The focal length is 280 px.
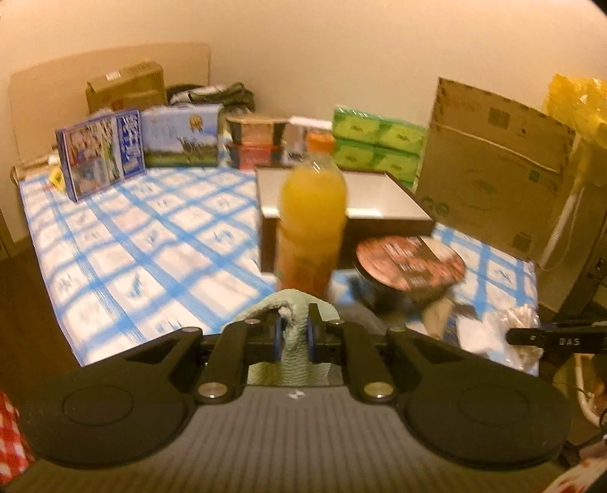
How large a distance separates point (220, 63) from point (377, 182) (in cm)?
156.2

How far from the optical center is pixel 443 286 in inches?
16.05

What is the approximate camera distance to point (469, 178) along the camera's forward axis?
640 millimetres

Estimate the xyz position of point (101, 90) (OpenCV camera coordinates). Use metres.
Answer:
(-0.963, -0.742, 1.002)

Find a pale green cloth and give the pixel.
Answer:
(294, 352)

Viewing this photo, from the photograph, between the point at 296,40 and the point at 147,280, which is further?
the point at 296,40

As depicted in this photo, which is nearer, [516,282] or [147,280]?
[147,280]

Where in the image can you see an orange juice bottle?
(311,224)

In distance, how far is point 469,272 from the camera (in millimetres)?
566

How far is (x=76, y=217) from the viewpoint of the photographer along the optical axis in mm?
589

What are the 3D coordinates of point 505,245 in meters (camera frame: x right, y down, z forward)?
(0.588, 0.014, 0.640)

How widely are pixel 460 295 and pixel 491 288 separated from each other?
10.9 cm

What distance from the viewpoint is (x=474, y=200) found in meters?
0.66

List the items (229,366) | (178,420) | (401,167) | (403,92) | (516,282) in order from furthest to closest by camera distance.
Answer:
1. (403,92)
2. (401,167)
3. (516,282)
4. (229,366)
5. (178,420)

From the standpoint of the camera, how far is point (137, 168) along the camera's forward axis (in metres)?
0.83

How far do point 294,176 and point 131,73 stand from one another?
4.668 feet

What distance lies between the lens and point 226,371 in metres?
0.07

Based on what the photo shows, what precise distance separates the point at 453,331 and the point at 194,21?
2.15 m

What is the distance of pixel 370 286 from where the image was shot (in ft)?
1.39
